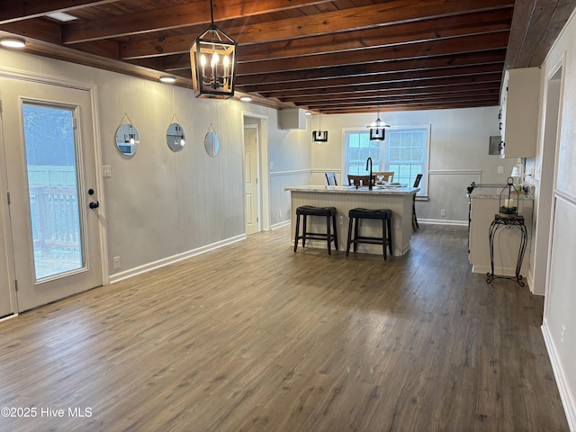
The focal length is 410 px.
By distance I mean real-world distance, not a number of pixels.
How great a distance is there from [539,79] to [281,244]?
4053 millimetres

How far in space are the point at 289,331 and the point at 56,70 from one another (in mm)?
3217

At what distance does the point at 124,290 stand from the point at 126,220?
848mm

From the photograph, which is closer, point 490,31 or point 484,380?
point 484,380

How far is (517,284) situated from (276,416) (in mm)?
3365

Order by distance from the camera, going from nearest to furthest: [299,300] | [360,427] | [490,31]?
[360,427]
[490,31]
[299,300]

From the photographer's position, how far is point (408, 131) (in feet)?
28.5

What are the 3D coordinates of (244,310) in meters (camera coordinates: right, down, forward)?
(-0.40, 0.85, 3.73)

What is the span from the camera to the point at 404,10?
9.76 feet

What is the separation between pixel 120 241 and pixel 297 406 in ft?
10.4

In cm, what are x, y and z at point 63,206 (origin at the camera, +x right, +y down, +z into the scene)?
(-219, -9, 401)

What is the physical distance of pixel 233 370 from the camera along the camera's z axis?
8.76 feet

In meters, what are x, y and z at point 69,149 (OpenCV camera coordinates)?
(-2.14, -0.65, 4.03)

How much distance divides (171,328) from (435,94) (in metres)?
5.38

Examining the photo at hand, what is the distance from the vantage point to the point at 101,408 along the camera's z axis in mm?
2277

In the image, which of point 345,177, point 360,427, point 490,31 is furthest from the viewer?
point 345,177

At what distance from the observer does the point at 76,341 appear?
311cm

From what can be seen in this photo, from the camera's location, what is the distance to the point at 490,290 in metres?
4.24

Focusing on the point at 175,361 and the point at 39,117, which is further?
the point at 39,117

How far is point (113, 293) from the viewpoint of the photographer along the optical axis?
4.22 metres

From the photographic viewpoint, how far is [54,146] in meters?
3.89

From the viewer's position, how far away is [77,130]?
4.08m

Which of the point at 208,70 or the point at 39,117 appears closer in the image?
the point at 208,70
